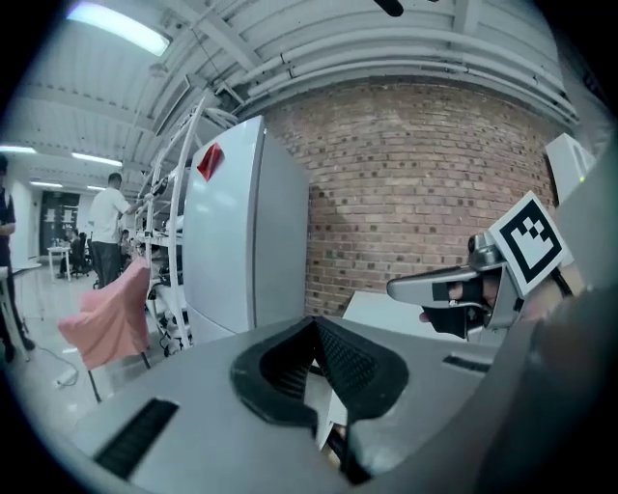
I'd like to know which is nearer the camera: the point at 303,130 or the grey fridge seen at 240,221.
The grey fridge seen at 240,221
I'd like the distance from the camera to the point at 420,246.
74.1 centimeters
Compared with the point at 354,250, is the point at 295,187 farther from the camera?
No
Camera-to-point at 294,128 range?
105.4 centimeters
